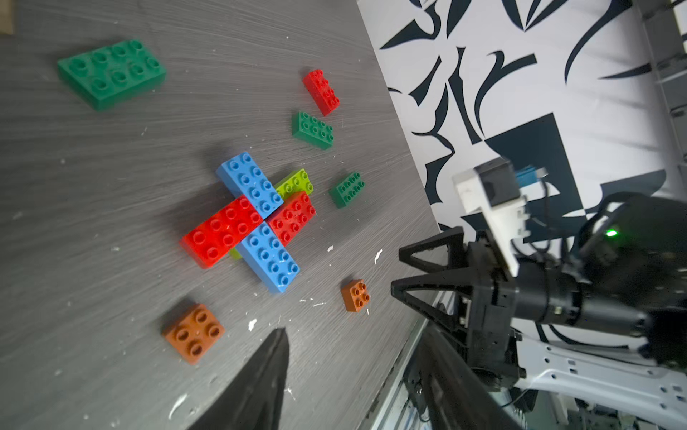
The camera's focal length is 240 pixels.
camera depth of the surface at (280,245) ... 25.5 centimeters.
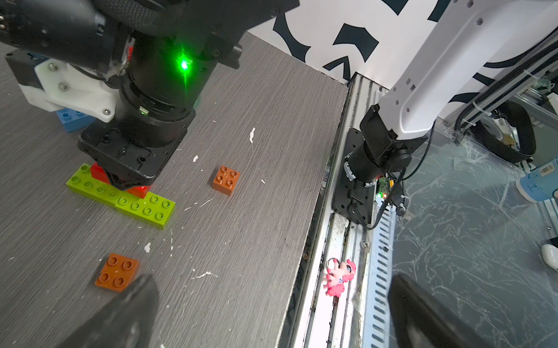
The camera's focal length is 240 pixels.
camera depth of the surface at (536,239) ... 56.7 centimeters.
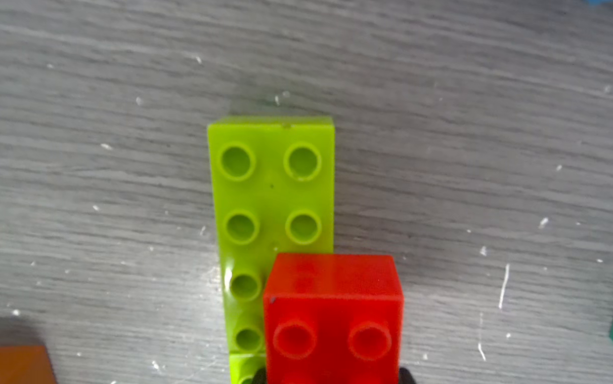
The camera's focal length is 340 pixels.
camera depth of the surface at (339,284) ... 8.0 centimeters.
